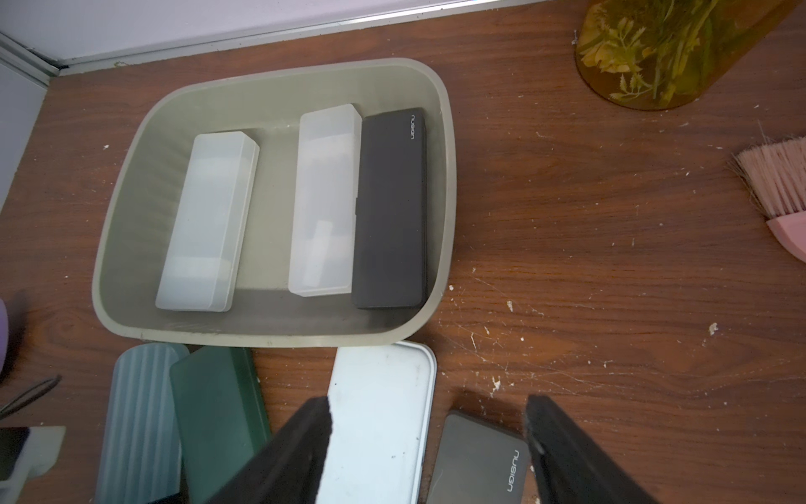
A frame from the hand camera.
The remaining forward travel before the fingers are even with the storage box located at x=258, y=106 is 31 centimeters.
Getting the fingertips onto the black case located at x=390, y=203 requires moving 2 centimeters left, 0 centimeters up and 21 centimeters forward.
For alignment with the storage box located at x=258, y=106, the direction of travel is left.
